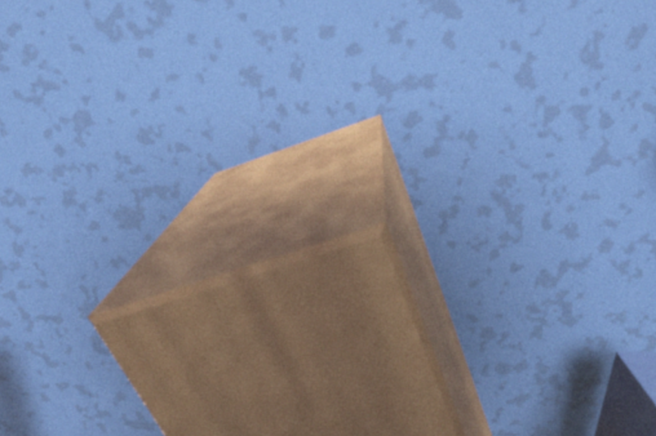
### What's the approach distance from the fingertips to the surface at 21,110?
1.7 centimetres.

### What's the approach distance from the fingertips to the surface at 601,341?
1.2 centimetres.

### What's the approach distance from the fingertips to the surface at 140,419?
1.6 centimetres.

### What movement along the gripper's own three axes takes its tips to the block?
Right by 0.6 centimetres / up by 3.6 centimetres / back by 2.7 centimetres.

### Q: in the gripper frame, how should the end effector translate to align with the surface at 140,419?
Left by 3.2 centimetres / down by 1.9 centimetres.

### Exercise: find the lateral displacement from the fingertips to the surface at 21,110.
Left by 4.1 centimetres.

